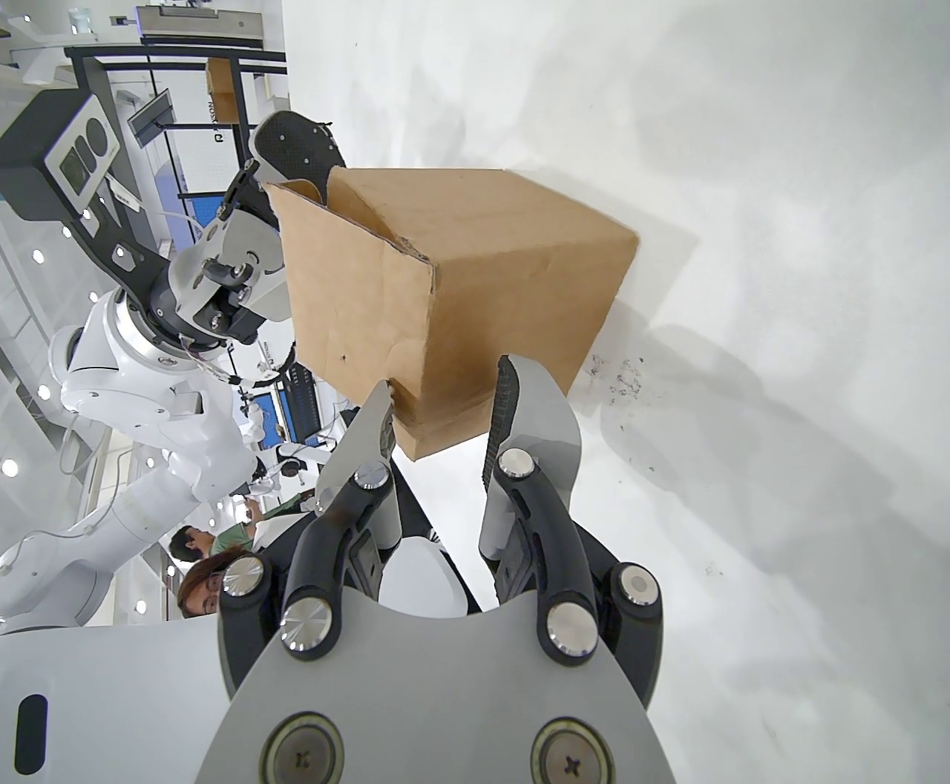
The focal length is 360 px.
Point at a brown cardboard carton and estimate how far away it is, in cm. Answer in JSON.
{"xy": [420, 276], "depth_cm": 8.4}
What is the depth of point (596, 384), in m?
0.147
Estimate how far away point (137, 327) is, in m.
0.221
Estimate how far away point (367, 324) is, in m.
0.109
